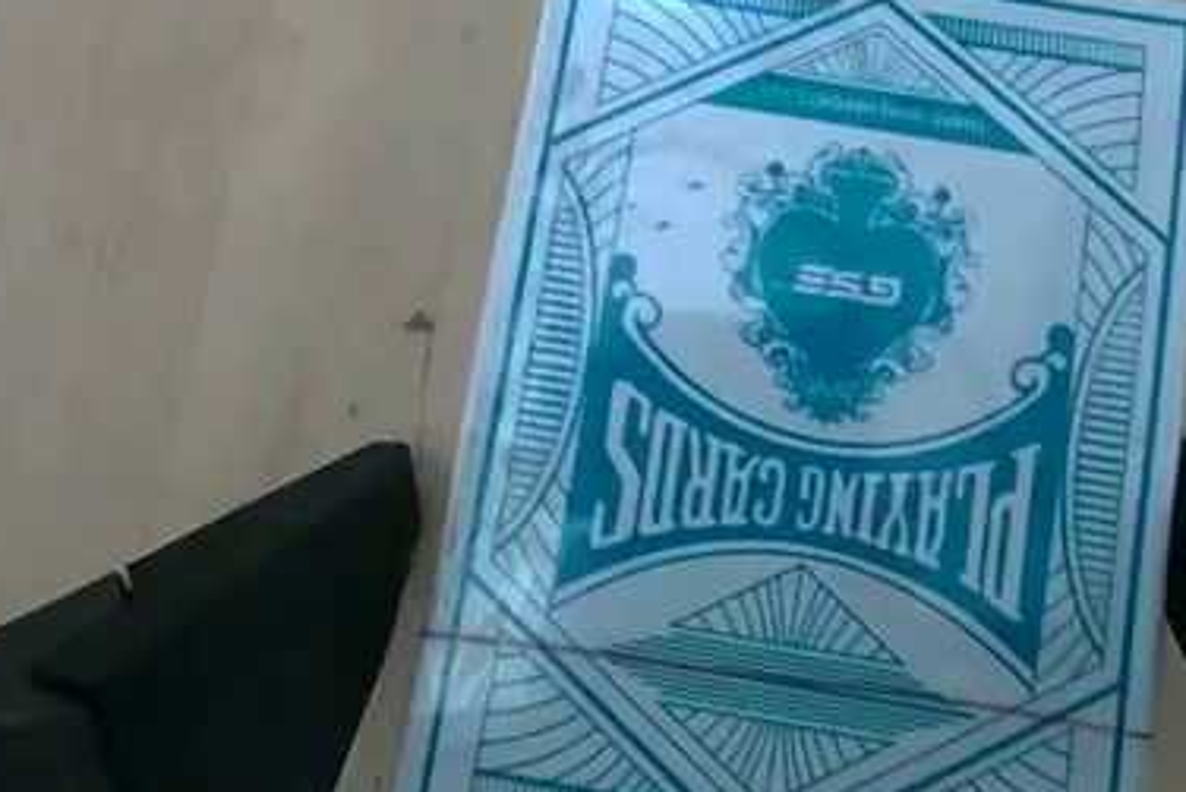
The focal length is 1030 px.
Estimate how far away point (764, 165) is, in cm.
9.5
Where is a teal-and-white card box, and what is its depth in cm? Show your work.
Location: (793, 626)
Opposite edges: (473, 377), (1174, 468)
Size in the image = √((1174 − 473)² + (468 − 377)²) = 707 px
Actual size ≈ 6.3 cm
Distance = focal length × actual size / size in the image = 1030 × 6.3 / 707 = 9.2 cm
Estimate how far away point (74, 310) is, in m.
0.11
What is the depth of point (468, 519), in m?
0.09
